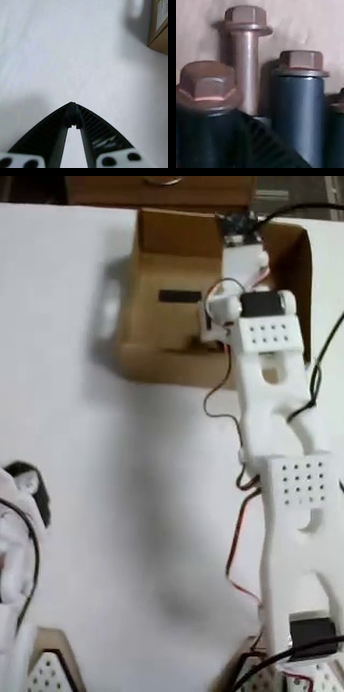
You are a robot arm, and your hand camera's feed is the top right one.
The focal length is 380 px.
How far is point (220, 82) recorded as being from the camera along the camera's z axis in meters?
0.116

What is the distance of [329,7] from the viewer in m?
0.159

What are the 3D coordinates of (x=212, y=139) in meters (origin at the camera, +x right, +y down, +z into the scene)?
(-0.015, 0.017, 0.119)

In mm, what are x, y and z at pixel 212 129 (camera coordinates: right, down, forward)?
(-15, 14, 118)

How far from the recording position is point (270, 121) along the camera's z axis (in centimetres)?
14.4

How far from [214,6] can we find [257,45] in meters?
0.026

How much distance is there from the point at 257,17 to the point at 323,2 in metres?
0.033

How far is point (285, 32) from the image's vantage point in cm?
15.6

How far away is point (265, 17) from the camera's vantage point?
0.481 ft

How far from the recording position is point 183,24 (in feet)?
0.500

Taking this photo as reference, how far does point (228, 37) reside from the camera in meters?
0.150

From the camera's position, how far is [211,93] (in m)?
0.117

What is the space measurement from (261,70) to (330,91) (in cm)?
2.9

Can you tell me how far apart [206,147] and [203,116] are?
0.034 ft

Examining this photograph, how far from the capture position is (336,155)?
14.0cm

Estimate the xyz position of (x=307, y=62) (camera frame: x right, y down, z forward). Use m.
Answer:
(0.017, -0.008, 0.139)
